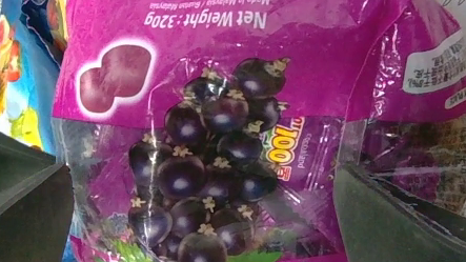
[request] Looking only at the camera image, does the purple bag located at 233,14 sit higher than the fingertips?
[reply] yes
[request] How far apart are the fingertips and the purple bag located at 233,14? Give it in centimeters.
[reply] 5.1
